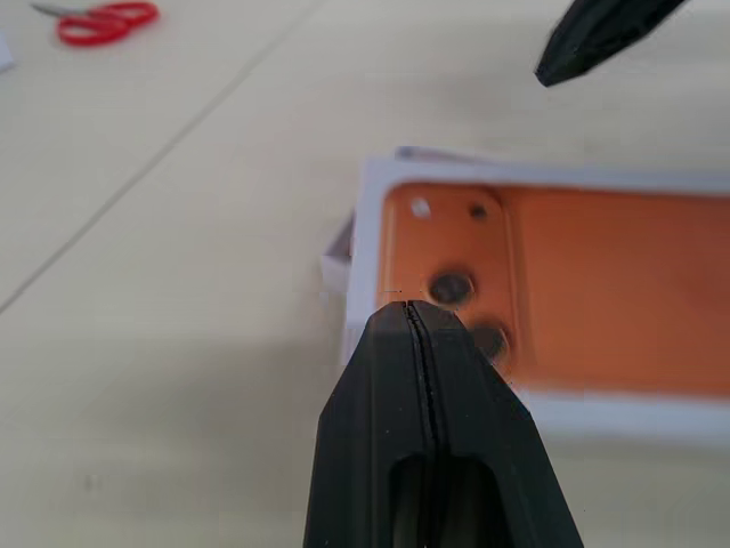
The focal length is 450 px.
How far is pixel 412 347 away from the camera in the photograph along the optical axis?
7.1 cm

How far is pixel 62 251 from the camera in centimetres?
22.4

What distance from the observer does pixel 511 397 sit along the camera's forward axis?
0.065 meters

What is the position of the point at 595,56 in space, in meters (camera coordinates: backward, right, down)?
(-0.153, 0.080, -0.076)

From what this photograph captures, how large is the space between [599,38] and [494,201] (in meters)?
0.065

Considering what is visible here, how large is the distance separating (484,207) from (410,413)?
10.4cm

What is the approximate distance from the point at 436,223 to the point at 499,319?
3.8 cm

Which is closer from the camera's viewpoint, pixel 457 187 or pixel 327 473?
pixel 327 473

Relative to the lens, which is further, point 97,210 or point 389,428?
point 97,210

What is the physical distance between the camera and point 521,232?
0.145 metres

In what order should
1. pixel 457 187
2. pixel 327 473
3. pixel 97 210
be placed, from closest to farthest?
pixel 327 473, pixel 457 187, pixel 97 210

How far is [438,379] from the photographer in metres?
0.065

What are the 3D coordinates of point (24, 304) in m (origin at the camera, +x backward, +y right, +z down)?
(-0.204, -0.156, 0.013)

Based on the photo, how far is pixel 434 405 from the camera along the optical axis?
61 mm

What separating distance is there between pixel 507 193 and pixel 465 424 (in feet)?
0.362

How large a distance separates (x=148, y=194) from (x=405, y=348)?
8.94 inches

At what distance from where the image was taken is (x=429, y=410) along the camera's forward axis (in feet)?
0.202

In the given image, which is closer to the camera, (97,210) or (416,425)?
(416,425)

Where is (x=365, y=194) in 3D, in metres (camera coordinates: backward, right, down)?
(-0.155, 0.000, -0.028)

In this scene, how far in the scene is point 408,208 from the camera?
0.150 meters

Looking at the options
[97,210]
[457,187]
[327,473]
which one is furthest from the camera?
[97,210]

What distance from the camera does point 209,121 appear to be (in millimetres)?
297
